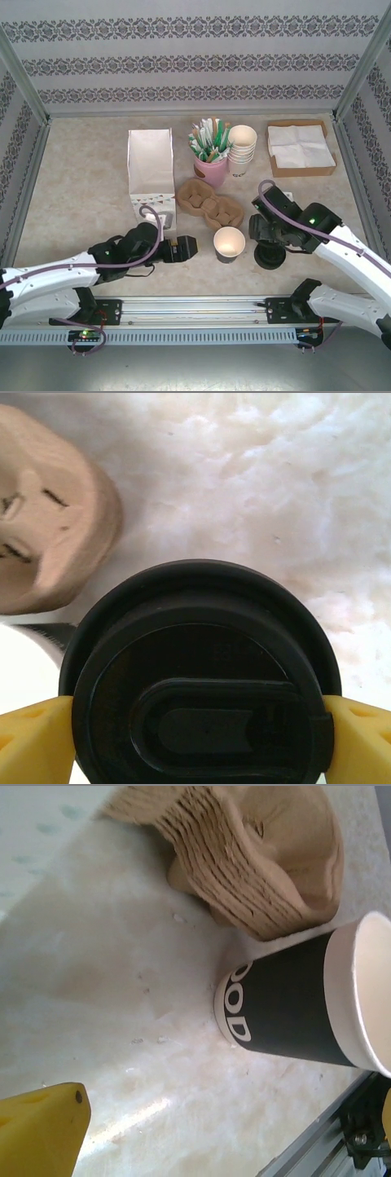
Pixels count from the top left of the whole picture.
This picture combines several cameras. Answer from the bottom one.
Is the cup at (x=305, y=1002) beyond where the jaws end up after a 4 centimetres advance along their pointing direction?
Yep.
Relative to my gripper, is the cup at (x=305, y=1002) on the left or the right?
Right.
